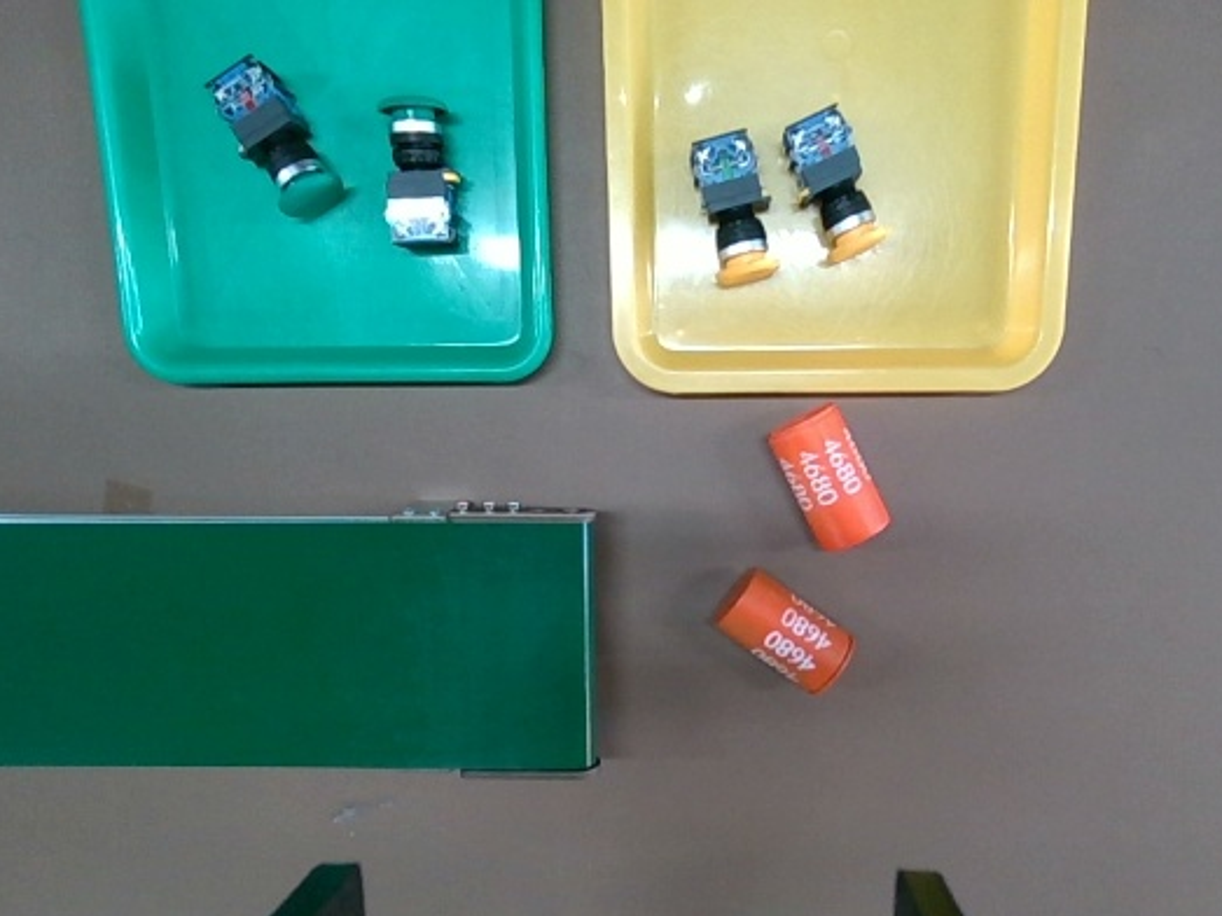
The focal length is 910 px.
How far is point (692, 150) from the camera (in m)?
0.51
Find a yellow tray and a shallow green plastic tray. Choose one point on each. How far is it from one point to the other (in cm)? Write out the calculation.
Yellow tray: pixel (959, 92), depth: about 52.4 cm
Shallow green plastic tray: pixel (241, 293), depth: about 54.8 cm
Gap across the image: about 44.5 cm
Depth gap = 54.8 - 52.4 = 2.4 cm
Straight-line distance = sqrt(gap across the image^2 + depth gap^2) = sqrt(44.5^2 + 2.4^2) = 44.6 cm
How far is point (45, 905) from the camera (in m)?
0.64
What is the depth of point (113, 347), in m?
0.56
